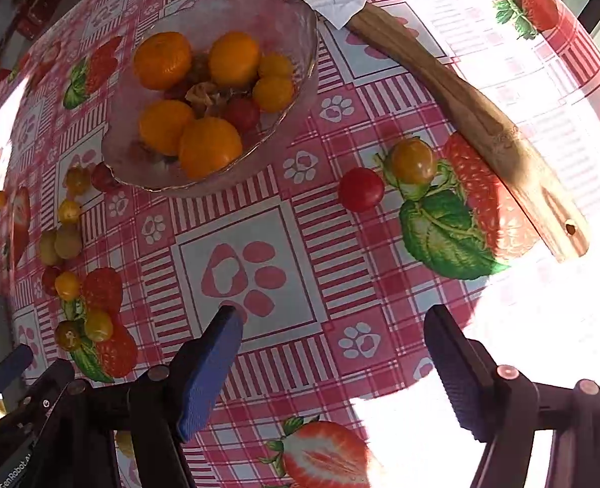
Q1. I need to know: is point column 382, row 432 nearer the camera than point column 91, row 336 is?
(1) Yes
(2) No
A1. (1) Yes

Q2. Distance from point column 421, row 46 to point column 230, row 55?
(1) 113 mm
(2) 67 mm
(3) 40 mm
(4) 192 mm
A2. (1) 113 mm

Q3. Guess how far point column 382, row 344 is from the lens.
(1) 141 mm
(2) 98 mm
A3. (1) 141 mm

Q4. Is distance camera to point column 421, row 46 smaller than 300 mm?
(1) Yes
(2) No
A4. (1) Yes

